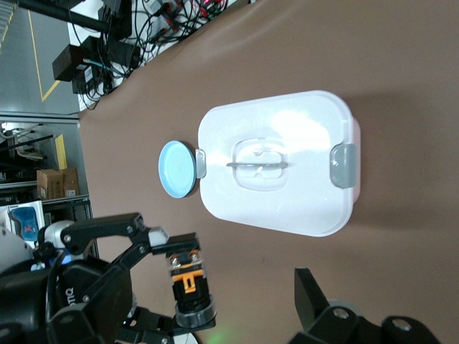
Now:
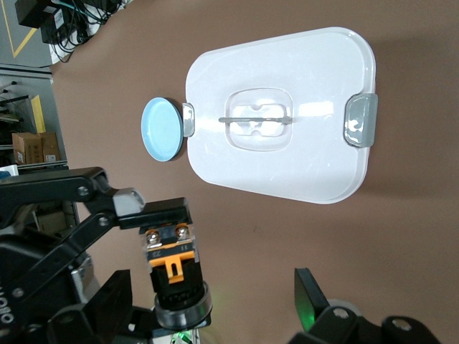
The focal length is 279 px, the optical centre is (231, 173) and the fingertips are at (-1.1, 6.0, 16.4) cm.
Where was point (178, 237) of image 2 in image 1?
[191, 260]
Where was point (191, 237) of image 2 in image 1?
[200, 260]
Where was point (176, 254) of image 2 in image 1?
[190, 272]
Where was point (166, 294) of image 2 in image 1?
[183, 301]
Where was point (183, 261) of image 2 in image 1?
[195, 277]
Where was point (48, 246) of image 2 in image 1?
[103, 267]
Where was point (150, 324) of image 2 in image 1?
[172, 325]
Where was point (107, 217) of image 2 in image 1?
[144, 247]
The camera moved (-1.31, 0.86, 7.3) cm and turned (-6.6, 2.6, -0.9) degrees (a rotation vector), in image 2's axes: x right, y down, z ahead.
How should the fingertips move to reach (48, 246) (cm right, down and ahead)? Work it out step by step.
Same point in image 1: (103, 267)
Lens distortion: small
Without the rotation = (103, 267) rotated by (6.6, -2.6, 0.9) degrees = (90, 232)
Parallax in x = 90 − 48 = 42 px
Pixels from centre = 90 − 231 = -141 px
Depth = (focal length × move right − pixels from centre × move ahead) ÷ parallax = (279 × (-1.31) − (-141) × 7.3) ÷ 42 = (-365.49 − (-1029.3)) ÷ 42 = 663.81 ÷ 42 = 15.8 cm
Right of the camera ≈ -10.5 cm
Down from the camera ≈ 4.2 cm
From the fingertips = (right, down, depth) − fingertips = (-10.5, 4.2, 15.8) − (-1.1, 6.0, 16.4) = (-9.4, -1.8, -0.6) cm
Is that point where the fingertips would close? no
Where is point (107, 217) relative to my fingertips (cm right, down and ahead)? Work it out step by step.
Same point in image 1: (144, 247)
Lens distortion: small
Without the rotation = (144, 247) rotated by (6.6, -2.6, 0.9) degrees = (131, 213)
Parallax in x = 131 − 107 = 24 px
Pixels from centre = 131 − 231 = -100 px
Depth = (focal length × move right − pixels from centre × move ahead) ÷ parallax = (279 × (-1.31) − (-100) × 7.3) ÷ 24 = (-365.49 − (-730)) ÷ 24 = 364.51 ÷ 24 = 15.2 cm
Right of the camera = (x − centre x) × depth ÷ focal length = (107 − 231) × 15.2 ÷ 279 = -6.8 cm
Down from the camera = (y − centre y) × depth ÷ focal length = (217 − 173) × 15.2 ÷ 279 = 2.4 cm
From the fingertips = (right, down, depth) − fingertips = (-6.8, 2.4, 15.2) − (-1.1, 6.0, 16.4) = (-5.7, -3.6, -1.2) cm
Is that point where the fingertips would close? no
